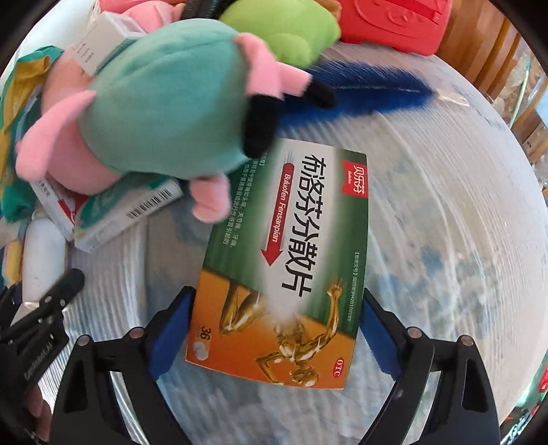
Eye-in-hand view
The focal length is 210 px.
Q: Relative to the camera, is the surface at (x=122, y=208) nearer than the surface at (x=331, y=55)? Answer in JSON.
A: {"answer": true}
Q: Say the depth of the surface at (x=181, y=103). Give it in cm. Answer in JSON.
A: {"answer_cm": 7.1}
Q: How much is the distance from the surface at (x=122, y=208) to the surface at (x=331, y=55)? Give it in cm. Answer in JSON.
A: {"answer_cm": 30.4}
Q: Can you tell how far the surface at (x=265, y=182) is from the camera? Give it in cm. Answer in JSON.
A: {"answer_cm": 11.6}
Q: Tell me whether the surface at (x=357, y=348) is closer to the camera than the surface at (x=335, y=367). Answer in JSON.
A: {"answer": false}
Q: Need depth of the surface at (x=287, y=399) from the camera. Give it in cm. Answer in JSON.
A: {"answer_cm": 9.7}
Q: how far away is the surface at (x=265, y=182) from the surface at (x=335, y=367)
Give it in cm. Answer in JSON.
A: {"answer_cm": 10.5}
